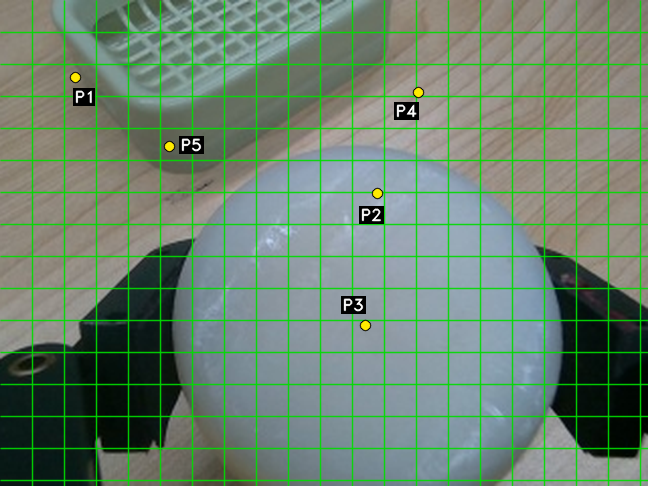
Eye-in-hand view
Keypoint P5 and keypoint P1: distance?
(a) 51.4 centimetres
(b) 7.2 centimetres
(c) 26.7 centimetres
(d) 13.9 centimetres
(b) 7.2 centimetres
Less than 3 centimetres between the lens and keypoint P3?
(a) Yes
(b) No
(b) No
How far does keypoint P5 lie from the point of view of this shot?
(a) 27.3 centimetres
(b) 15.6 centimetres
(b) 15.6 centimetres
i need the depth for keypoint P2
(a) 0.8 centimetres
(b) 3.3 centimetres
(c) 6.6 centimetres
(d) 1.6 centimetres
(c) 6.6 centimetres
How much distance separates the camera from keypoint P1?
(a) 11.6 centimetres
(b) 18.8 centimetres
(b) 18.8 centimetres
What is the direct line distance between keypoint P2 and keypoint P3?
2.0 centimetres
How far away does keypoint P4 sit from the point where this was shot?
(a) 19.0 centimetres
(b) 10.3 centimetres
(a) 19.0 centimetres
